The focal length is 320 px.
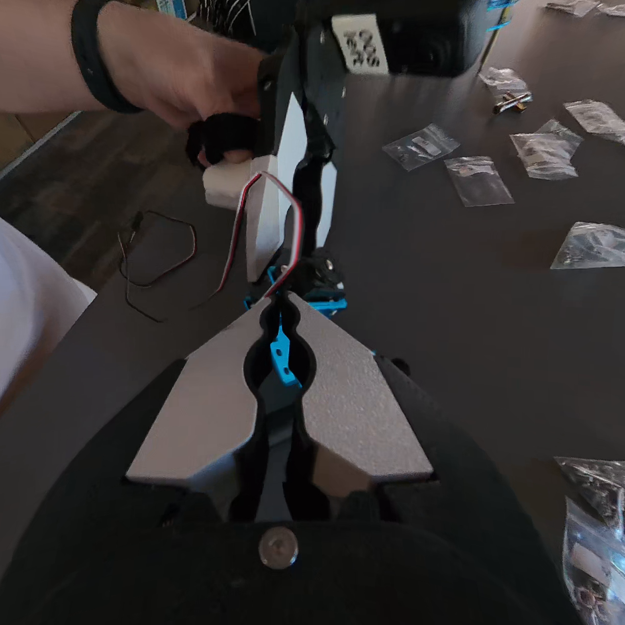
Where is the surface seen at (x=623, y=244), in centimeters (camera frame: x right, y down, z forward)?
(21.9, -4.8, 25.2)

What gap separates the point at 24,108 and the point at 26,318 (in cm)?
18.0

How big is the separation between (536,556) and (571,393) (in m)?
0.19

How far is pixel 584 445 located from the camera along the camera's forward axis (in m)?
0.19

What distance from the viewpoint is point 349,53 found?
0.697 feet

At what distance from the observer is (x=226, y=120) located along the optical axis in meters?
0.18

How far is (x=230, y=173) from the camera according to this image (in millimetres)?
189

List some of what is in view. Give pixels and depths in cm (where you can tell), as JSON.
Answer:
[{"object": "wire", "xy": [298, 223]}, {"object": "dark table", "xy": [440, 314], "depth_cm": 22.7}, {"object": "servo", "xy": [320, 269], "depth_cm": 15.8}]

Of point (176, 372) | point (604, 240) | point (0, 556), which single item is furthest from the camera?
point (604, 240)

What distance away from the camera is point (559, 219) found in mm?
283

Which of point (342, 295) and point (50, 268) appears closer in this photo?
point (342, 295)

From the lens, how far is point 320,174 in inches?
8.52

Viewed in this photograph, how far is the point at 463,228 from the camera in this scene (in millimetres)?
272

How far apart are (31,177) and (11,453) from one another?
2.35 meters

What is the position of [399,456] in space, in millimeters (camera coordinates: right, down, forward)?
(18, 31, 69)

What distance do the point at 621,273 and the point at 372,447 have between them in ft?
0.93

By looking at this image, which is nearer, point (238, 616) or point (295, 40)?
point (238, 616)

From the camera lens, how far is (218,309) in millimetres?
218
